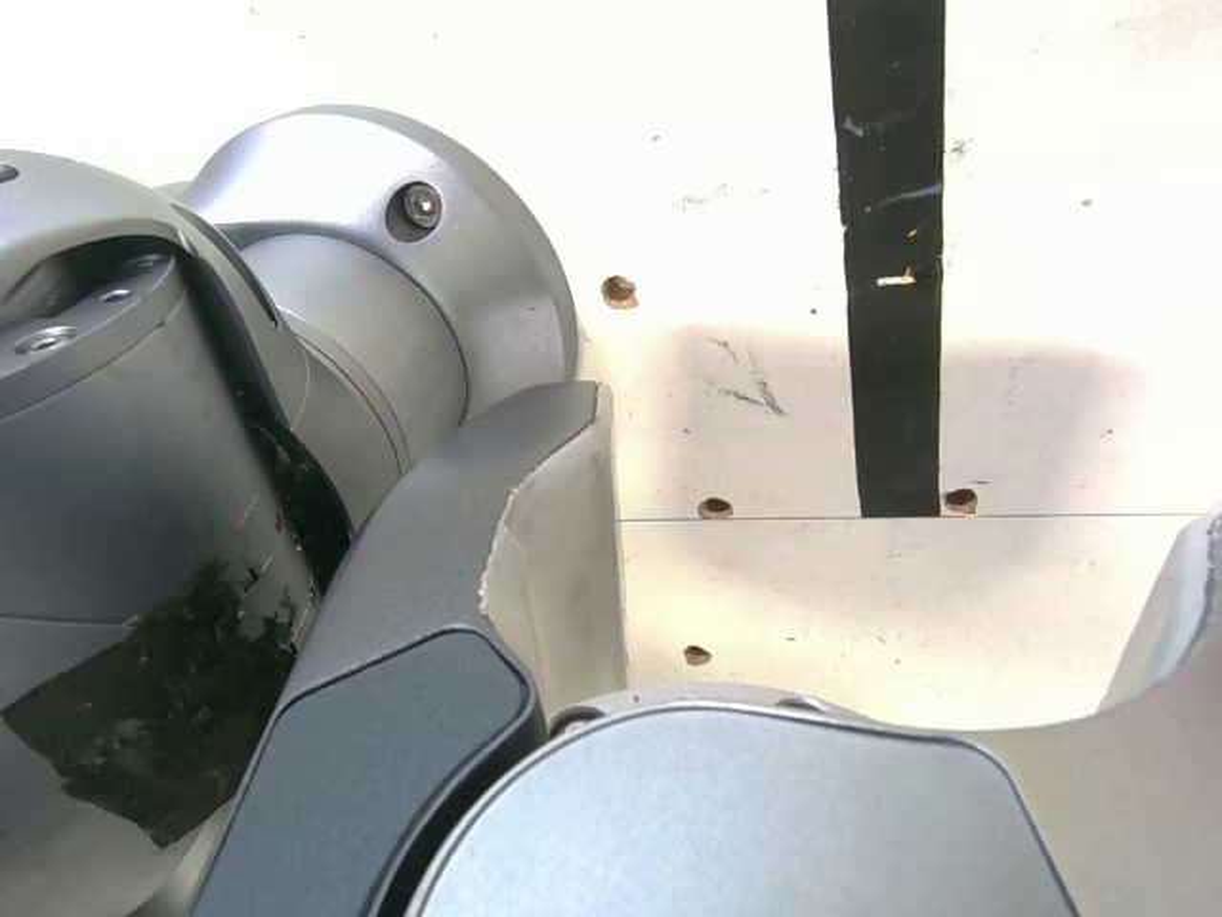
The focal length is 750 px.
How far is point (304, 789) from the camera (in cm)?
6.3
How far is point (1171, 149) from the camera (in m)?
0.137
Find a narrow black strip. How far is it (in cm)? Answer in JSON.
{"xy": [888, 42], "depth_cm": 13.7}
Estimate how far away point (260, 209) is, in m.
0.161
